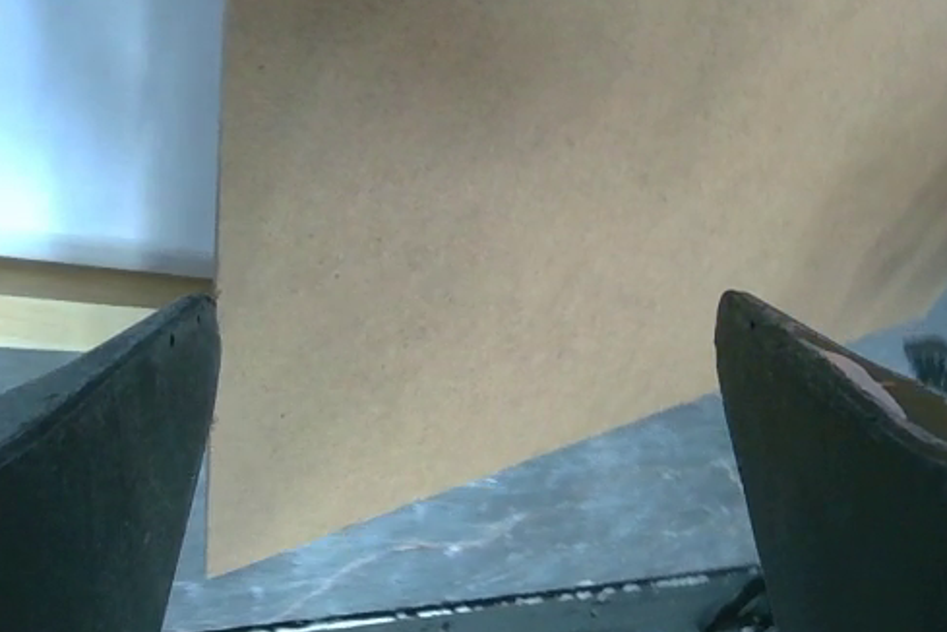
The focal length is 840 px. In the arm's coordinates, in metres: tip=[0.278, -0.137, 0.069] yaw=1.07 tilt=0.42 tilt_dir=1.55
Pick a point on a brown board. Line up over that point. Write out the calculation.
Brown board: at (692, 4)
Spot straight below the gripper: (429, 241)
Offset right in the picture ≈ 0.055 m
Offset up in the picture ≈ 0.038 m
Picture right, in the arm's axes = (cos(yaw), sin(yaw)) = (cos(1.07), sin(1.07)) = (0.480, 0.877)
Picture up, in the arm's axes = (-sin(yaw), cos(yaw)) = (-0.877, 0.480)
Move = offset right * picture right + offset up * picture up = 0.055 * (0.480, 0.877) + 0.038 * (-0.877, 0.480) = (-0.007, 0.066) m
Target = tip + move = (0.278, -0.137) + (-0.007, 0.066) = (0.271, -0.071) m
Distance to move = sqrt((-0.007)^2 + 0.066^2) = 0.066 m
Lined up to begin with (within 0.02 m)? 0.066 >= 0.02, so no
